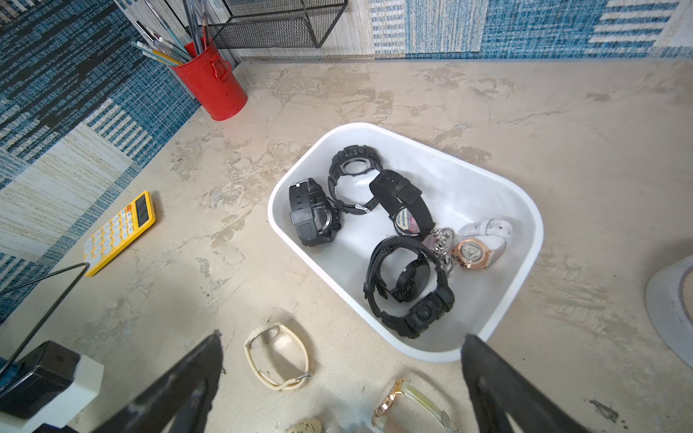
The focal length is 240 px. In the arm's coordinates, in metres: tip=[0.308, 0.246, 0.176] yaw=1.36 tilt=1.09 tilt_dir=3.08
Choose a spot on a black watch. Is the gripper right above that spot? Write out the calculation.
Black watch: at (357, 157)
Going straight down, the gripper lands at: (392, 378)
Offset right in the image ≈ -0.014 m
Offset up in the image ≈ 0.218 m
Image right, in the arm's axes = (cos(yaw), sin(yaw)) = (cos(1.36), sin(1.36)) = (0.209, 0.978)
Image up, in the arm's axes = (-sin(yaw), cos(yaw)) = (-0.978, 0.209)
Move = offset right · image right + offset up · image up = -0.014 · (0.209, 0.978) + 0.218 · (-0.978, 0.209) = (-0.216, 0.032) m
Target = tip + move = (0.308, 0.246) + (-0.216, 0.032) = (0.092, 0.278) m
Distance to move = √((-0.216)² + 0.032²) = 0.218 m
Lined up (within 0.02 m)? 0.218 ≥ 0.02, so no
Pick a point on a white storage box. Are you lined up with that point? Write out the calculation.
White storage box: at (467, 194)
Going straight down, the gripper lands at: (392, 378)
Offset right in the image ≈ 0.099 m
Offset up in the image ≈ 0.150 m
Image right, in the arm's axes = (cos(yaw), sin(yaw)) = (cos(1.36), sin(1.36)) = (0.209, 0.978)
Image up, in the arm's axes = (-sin(yaw), cos(yaw)) = (-0.978, 0.209)
Move = offset right · image right + offset up · image up = 0.099 · (0.209, 0.978) + 0.150 · (-0.978, 0.209) = (-0.126, 0.128) m
Target = tip + move = (0.308, 0.246) + (-0.126, 0.128) = (0.182, 0.374) m
Distance to move = √((-0.126)² + 0.128²) = 0.180 m
Lined up (within 0.02 m)? 0.180 ≥ 0.02, so no
